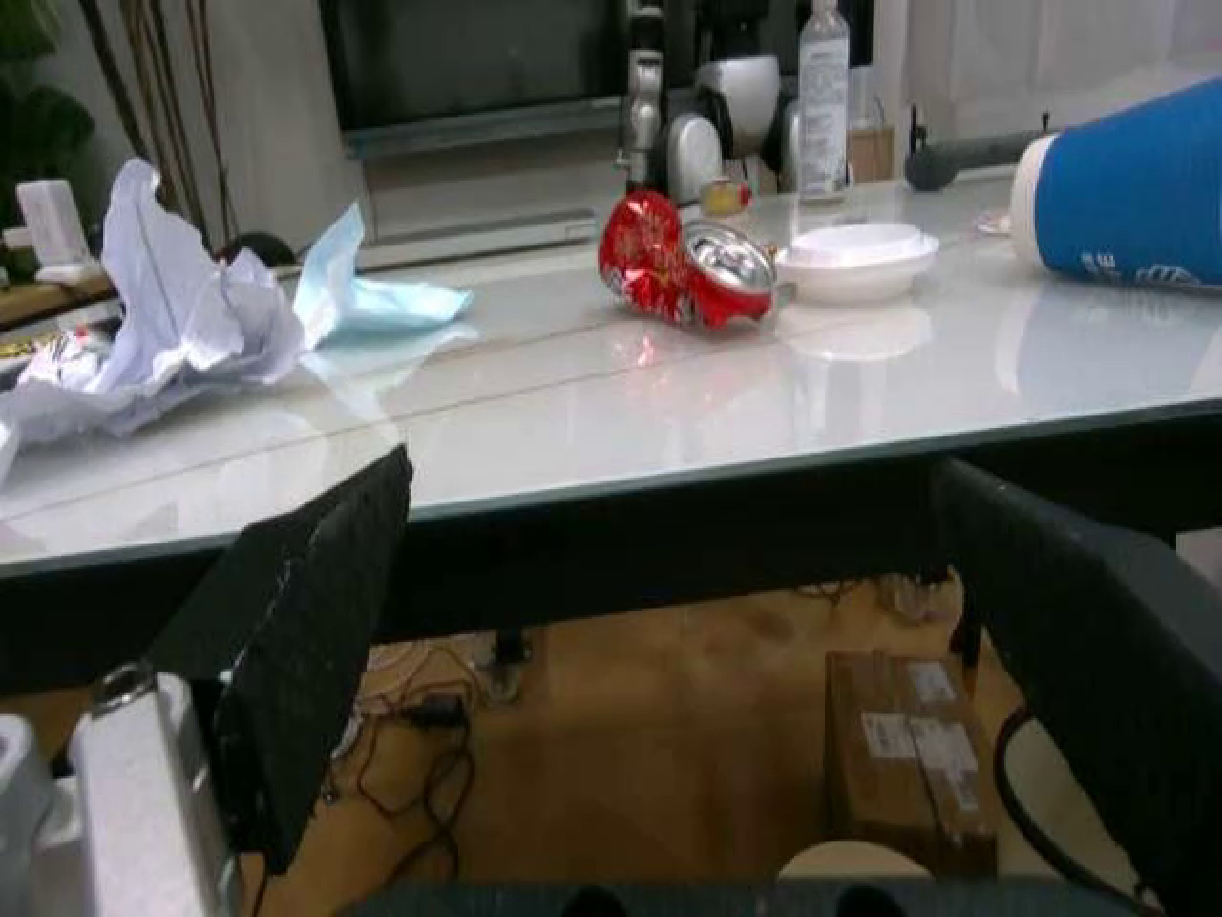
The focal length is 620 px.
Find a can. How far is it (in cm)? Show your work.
Pixel: (732, 276)
Endpoints: (724, 226), (735, 315)
Apparent size = √((735 − 724)² + (315 − 226)²) = 90 px
Physical size ≈ 4.6 cm
Depth = focal length × physical size / apparent size = 620 × 4.6 / 90 = 31.7 cm
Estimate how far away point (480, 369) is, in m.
0.319
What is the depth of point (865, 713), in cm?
94.9
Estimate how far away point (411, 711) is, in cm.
135.4
